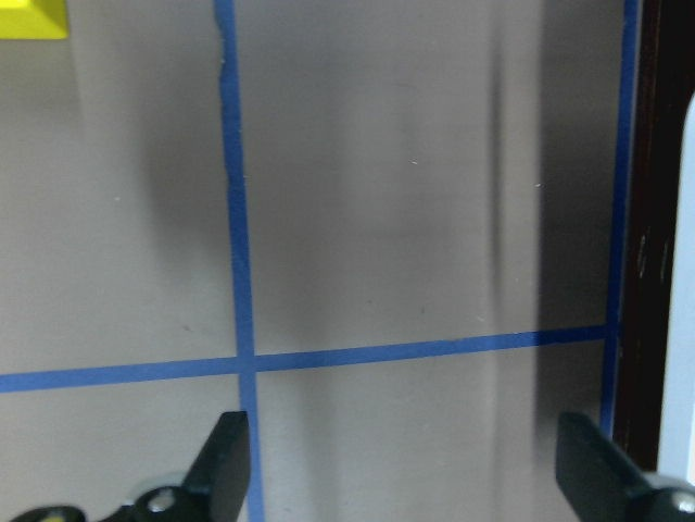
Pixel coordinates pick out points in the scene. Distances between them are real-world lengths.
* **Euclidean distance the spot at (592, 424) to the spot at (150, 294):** 9.0 inches
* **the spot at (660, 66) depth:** 11.8 inches
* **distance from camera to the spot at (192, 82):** 10.4 inches
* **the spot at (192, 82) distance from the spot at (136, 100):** 1.2 inches
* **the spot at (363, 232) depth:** 11.7 inches
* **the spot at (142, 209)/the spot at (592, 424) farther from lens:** the spot at (142, 209)
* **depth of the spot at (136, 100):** 10.2 inches
